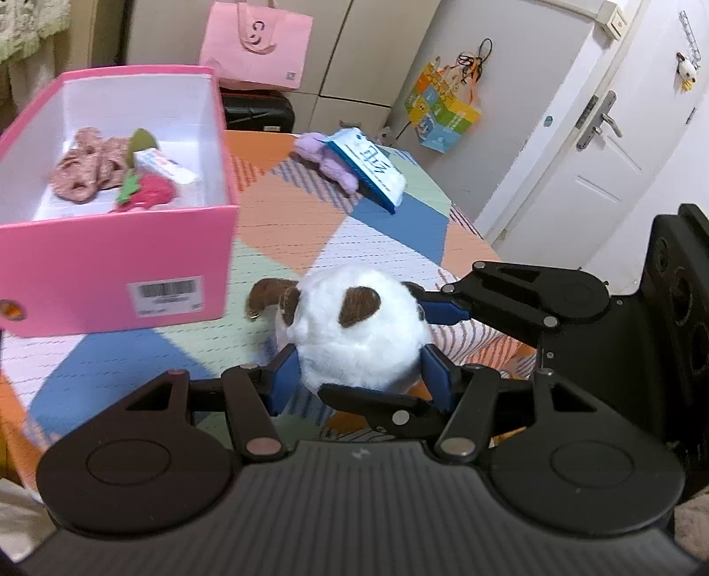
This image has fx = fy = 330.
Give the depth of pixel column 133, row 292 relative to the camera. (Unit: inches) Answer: 6.8
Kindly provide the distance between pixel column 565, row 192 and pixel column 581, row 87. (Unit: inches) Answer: 15.3
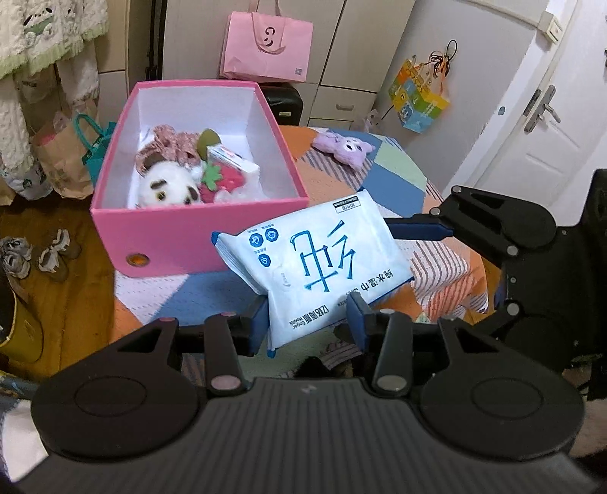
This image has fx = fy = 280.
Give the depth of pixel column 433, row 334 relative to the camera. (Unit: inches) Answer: 3.6
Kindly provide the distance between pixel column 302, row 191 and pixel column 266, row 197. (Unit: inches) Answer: 4.8
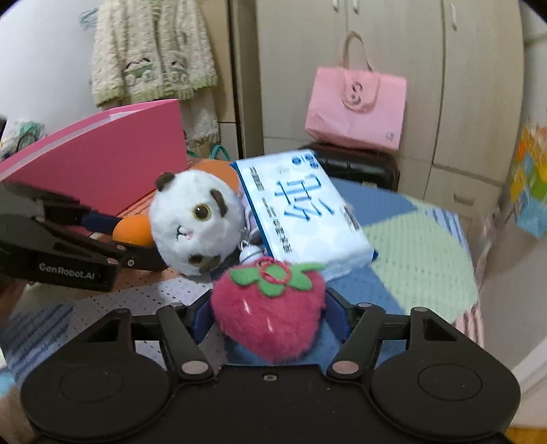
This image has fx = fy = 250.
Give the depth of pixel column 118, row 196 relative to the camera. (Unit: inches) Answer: 10.4
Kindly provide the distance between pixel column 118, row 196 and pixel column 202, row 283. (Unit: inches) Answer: 6.9
